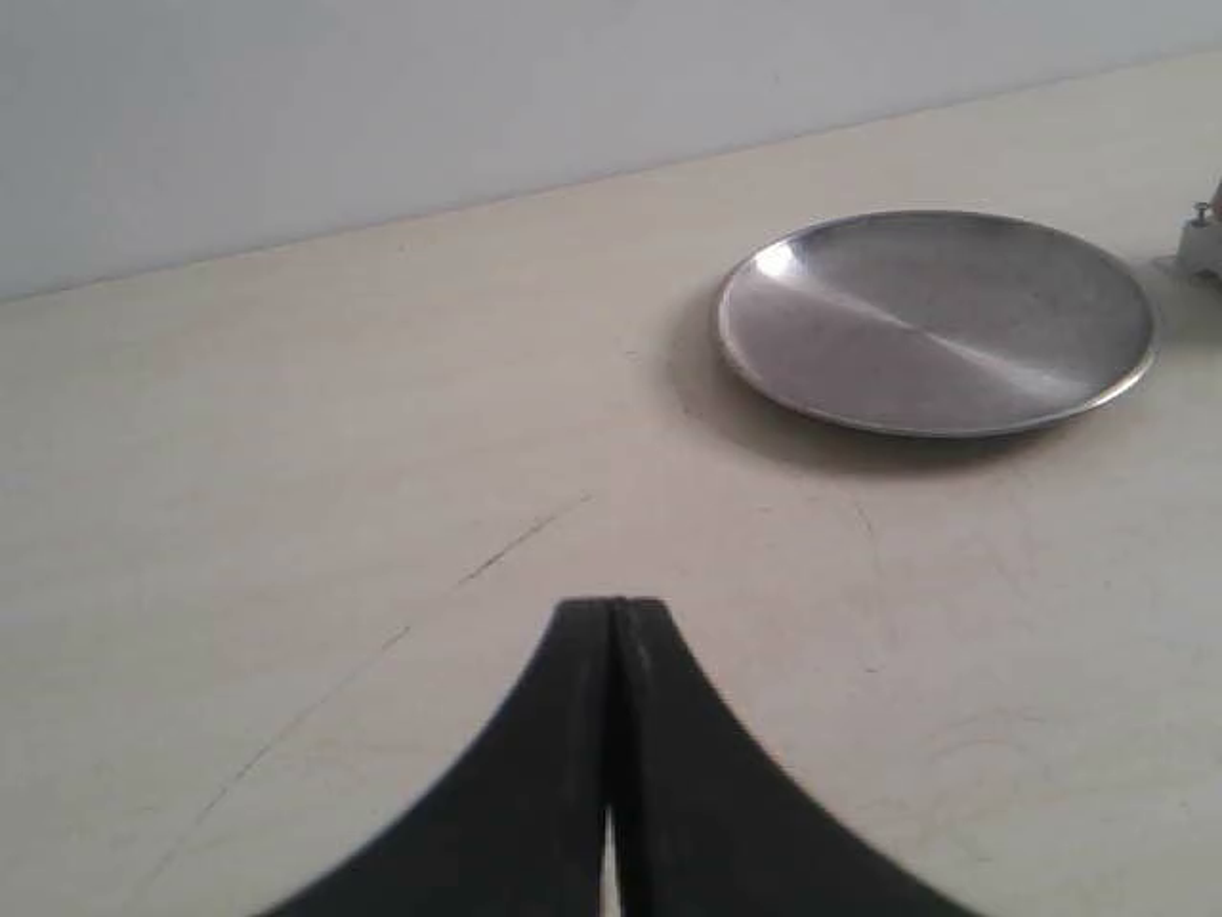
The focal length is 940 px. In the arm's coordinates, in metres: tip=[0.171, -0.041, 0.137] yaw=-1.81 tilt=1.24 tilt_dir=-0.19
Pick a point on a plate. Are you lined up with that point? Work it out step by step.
Plate: at (936, 304)
Where the gripper would land if lowered vertically: below the image
Gap right in the image ≈ 0.141 m
Gap up in the image ≈ 0.331 m
Image right, in the arm's axes = (cos(yaw), sin(yaw)) = (cos(-1.81), sin(-1.81)) = (-0.237, -0.972)
Image up, in the arm's axes = (-sin(yaw), cos(yaw)) = (0.972, -0.237)
Move = gap right · image right + gap up · image up = 0.141 · (-0.237, -0.972) + 0.331 · (0.972, -0.237) = (0.288, -0.215) m
Goal = tip + move = (0.171, -0.041) + (0.288, -0.215) = (0.459, -0.256) m
Distance to move = √(0.288² + (-0.215)²) = 0.359 m
Lined up (within 0.02 m)? 0.359 ≥ 0.02, so no
